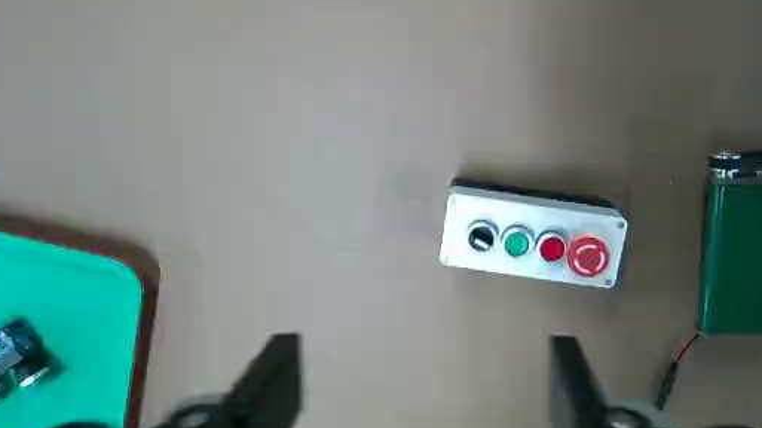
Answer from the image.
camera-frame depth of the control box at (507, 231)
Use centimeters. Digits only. 53.6
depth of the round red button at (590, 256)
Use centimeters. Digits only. 52.4
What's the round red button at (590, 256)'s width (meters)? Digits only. 0.037
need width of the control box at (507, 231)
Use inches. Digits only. 3.1
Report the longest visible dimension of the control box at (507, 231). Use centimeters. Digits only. 17.0
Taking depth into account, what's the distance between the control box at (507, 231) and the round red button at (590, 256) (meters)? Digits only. 0.079
